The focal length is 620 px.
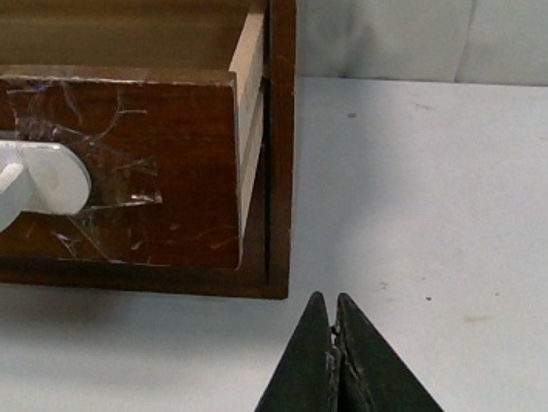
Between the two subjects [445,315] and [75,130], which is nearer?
[75,130]

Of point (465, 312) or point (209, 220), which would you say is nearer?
point (209, 220)

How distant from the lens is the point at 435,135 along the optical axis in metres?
0.566

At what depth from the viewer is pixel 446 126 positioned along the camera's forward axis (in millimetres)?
580

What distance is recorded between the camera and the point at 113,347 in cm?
35.6

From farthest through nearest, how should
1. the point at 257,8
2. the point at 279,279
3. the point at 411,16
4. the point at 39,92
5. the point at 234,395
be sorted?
the point at 411,16 > the point at 279,279 > the point at 234,395 > the point at 257,8 > the point at 39,92

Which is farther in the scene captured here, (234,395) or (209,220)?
(234,395)

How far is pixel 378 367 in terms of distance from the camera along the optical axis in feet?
0.268

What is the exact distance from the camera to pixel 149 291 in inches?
15.43

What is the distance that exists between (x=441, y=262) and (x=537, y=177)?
0.152m

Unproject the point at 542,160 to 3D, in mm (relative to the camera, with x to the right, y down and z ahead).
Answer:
(232, -40, 533)

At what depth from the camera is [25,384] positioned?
0.335m

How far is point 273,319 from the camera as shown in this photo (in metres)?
0.376

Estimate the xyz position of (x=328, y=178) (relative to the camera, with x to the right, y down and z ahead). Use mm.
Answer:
(45, -23, 508)

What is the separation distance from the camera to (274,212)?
1.138ft

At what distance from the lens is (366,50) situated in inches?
25.08

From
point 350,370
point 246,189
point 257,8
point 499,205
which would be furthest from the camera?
point 499,205

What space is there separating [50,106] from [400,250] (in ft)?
0.955

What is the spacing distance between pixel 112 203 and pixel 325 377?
6.09 inches

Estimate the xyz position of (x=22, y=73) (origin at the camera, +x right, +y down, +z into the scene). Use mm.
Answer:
(-81, -43, 196)

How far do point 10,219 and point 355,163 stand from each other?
0.362 m

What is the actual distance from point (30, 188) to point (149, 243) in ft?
0.154

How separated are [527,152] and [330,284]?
254 mm
